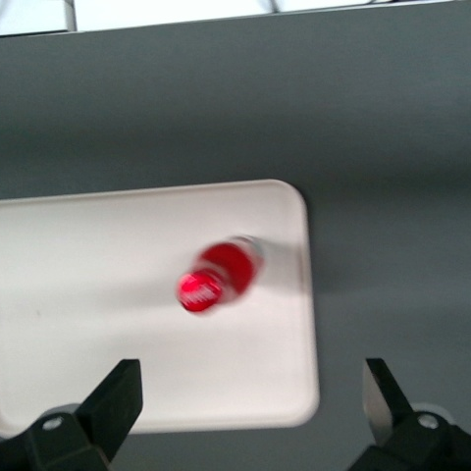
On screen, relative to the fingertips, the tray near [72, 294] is higher.
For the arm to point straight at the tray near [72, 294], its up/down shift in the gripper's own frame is 0.047 metres down.
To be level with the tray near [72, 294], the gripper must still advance 0.260 metres.
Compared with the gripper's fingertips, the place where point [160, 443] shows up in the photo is lower.
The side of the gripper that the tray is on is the left.
